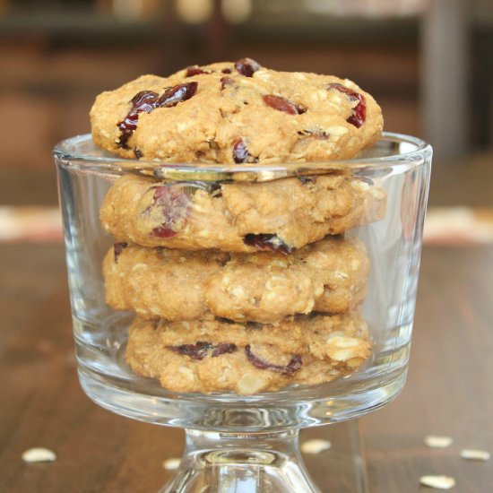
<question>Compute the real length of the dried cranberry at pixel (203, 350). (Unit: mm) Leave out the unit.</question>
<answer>16</answer>
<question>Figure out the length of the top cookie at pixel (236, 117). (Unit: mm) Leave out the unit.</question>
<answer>71</answer>
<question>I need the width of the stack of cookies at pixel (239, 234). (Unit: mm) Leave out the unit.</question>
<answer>65</answer>
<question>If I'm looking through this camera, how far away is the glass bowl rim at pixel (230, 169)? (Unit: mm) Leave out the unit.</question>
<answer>338</answer>
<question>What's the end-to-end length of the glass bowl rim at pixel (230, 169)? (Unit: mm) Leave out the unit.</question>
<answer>88</answer>
